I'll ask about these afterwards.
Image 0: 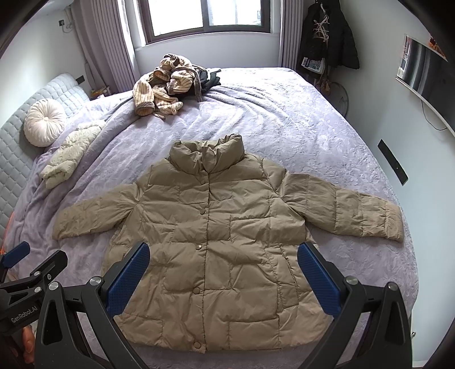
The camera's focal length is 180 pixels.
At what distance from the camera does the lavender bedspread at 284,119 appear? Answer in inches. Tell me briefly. Approximately 28.0 in.
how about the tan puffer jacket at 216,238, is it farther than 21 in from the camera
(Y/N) N
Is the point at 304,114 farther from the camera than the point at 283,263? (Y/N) Y
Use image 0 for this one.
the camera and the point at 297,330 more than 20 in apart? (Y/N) N
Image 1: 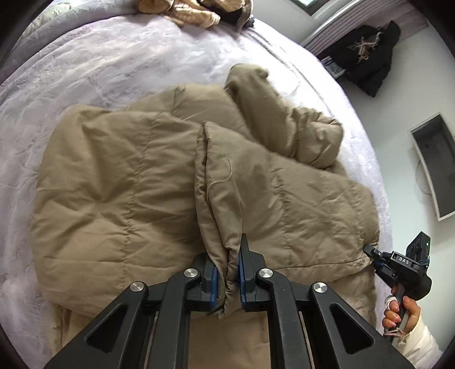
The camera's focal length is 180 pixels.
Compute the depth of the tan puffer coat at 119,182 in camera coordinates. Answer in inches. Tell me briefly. I'd estimate 4.2 in.
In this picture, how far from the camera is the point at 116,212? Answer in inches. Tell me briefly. 4.2 in from the camera.
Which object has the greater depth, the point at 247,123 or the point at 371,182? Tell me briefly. Probably the point at 371,182.
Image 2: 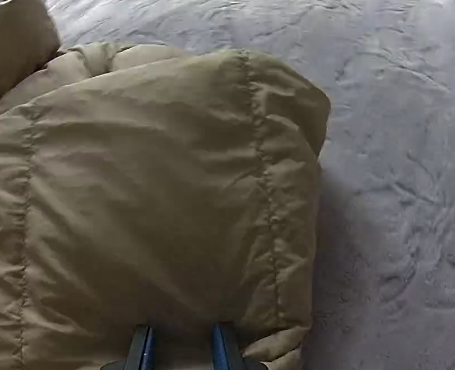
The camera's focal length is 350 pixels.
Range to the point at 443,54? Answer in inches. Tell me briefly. 7.9 in or so.
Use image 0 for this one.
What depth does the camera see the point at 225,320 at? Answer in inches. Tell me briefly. Estimated at 10.9 in.
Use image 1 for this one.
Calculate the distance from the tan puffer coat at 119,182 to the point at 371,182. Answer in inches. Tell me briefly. Estimated: 28.3 in.
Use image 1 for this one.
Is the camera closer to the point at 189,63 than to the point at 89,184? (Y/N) N
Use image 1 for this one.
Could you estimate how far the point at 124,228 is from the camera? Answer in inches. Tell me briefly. Roughly 4.1 in.
